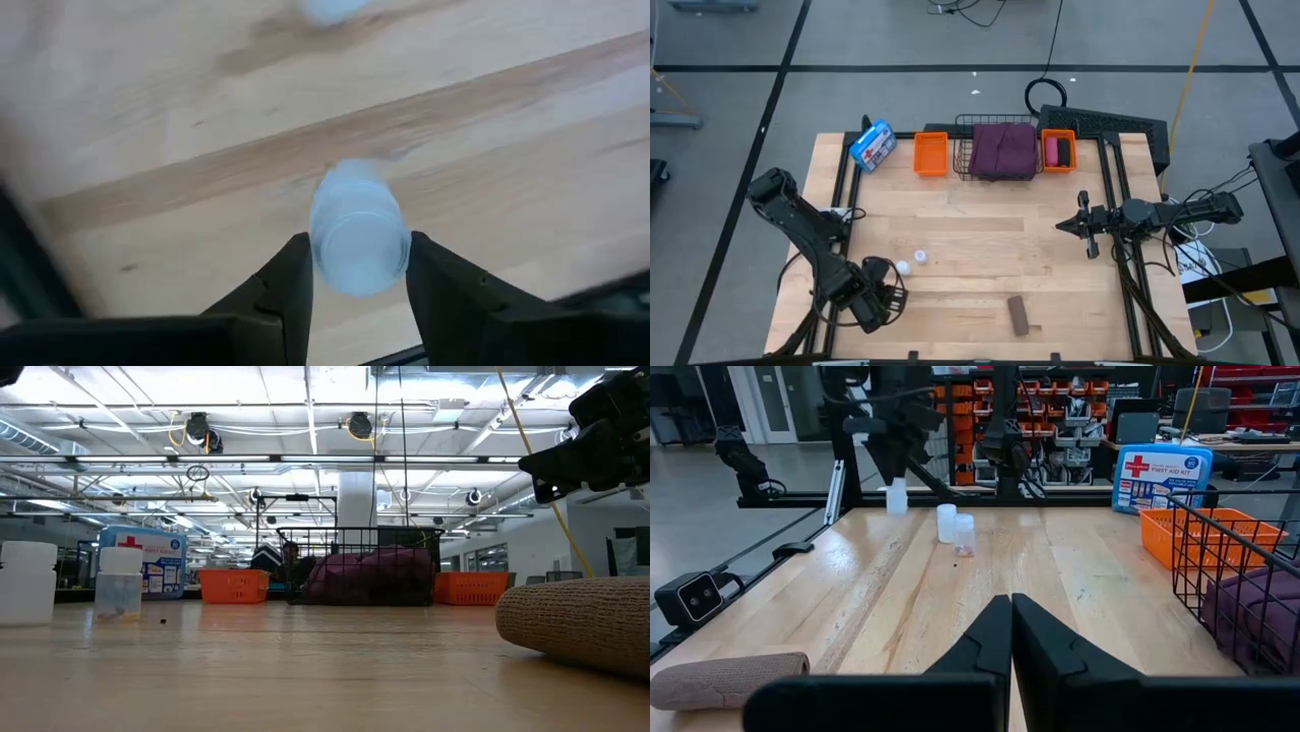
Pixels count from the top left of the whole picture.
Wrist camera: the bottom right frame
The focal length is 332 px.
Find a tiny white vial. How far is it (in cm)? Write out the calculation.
Position in the image: (897, 495)
Opposite edges: (897, 477), (897, 514)
Apparent size = 514 - 477 = 37 px
Real size ≈ 6.4 cm
Distance from the camera = focal length × real size / apparent size = 332 × 6.4 / 37 = 57.4 cm
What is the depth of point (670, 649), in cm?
33.7
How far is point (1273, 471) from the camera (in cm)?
342.8
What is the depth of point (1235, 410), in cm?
347.6
